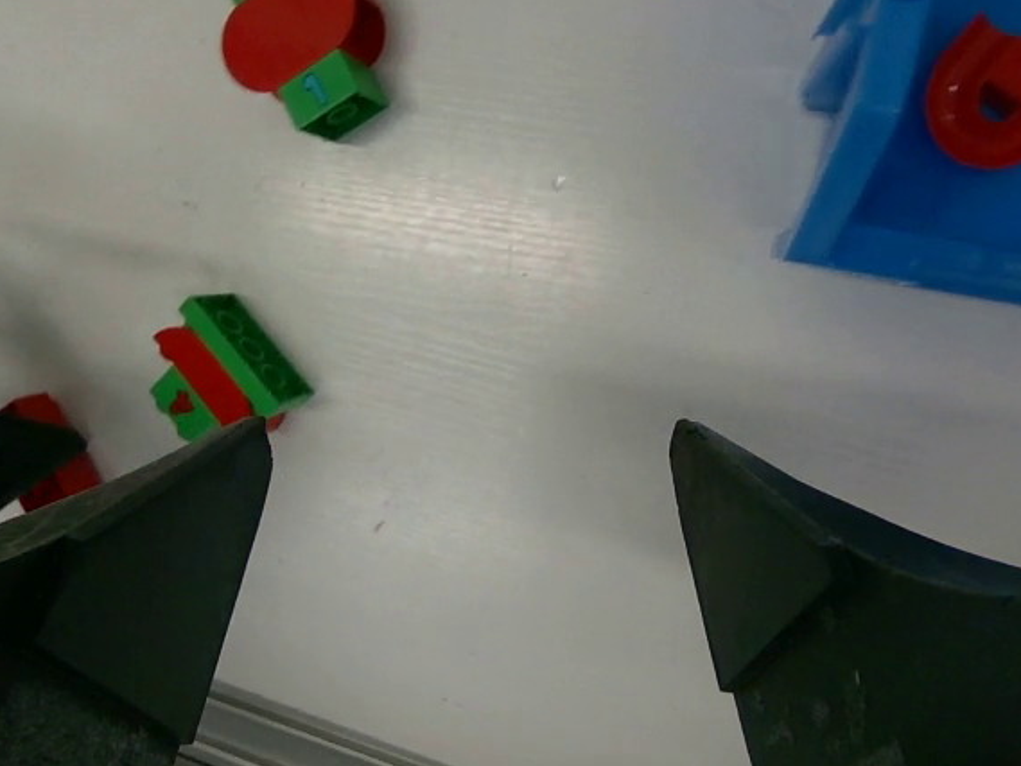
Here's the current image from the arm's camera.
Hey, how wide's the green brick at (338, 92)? 0.038 metres.
